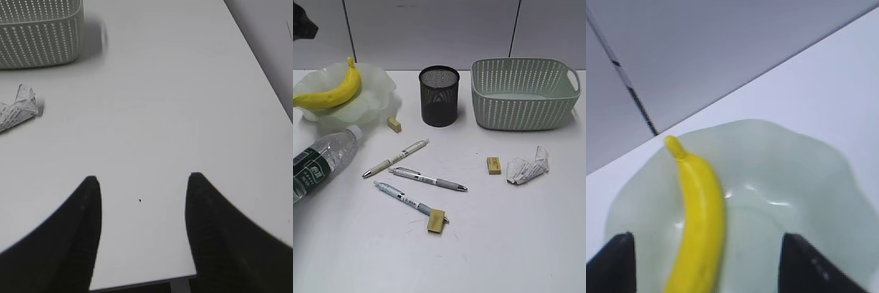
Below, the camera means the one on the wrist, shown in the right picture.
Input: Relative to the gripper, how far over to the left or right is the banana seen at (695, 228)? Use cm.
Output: 0.5 cm left.
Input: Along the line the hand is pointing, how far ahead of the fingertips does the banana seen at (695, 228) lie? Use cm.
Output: Approximately 18.3 cm.
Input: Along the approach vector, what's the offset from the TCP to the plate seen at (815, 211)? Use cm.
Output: Approximately 19.3 cm.
